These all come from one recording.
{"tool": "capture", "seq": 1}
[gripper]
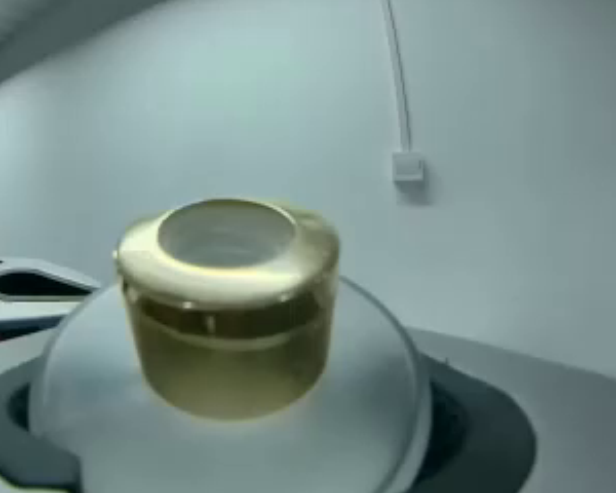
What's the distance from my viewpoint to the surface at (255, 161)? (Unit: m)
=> 1.012 metres.
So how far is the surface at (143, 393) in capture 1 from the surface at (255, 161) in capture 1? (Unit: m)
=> 1.004 metres.
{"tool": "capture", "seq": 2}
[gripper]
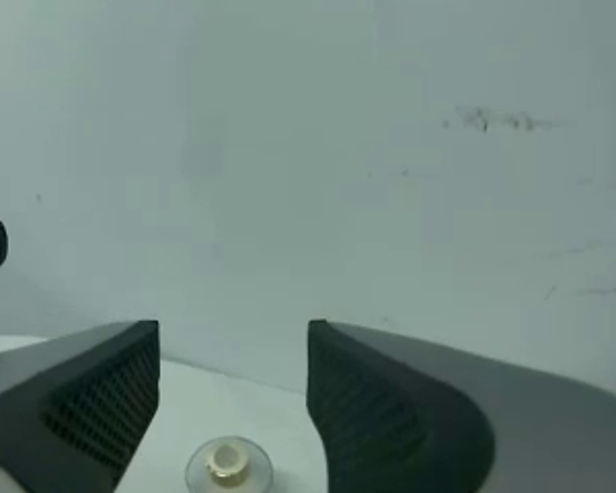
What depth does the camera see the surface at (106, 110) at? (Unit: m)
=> 0.275 metres.
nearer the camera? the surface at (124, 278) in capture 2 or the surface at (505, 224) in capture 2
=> The surface at (505, 224) in capture 2.
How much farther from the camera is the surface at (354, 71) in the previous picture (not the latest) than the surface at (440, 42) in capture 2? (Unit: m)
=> 0.680 metres.
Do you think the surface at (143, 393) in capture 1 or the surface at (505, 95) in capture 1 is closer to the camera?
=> The surface at (143, 393) in capture 1.
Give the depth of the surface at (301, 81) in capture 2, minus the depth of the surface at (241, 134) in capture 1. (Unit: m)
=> -0.773 metres.
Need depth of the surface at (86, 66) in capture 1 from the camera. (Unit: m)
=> 1.139 metres.
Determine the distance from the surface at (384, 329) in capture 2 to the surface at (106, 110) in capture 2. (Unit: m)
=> 0.382 metres.
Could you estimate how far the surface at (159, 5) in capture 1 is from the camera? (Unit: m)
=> 0.993 metres.
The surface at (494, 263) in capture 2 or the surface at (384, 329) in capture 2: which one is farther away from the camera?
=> The surface at (384, 329) in capture 2.
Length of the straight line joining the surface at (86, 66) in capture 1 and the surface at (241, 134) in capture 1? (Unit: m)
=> 1.030 metres.
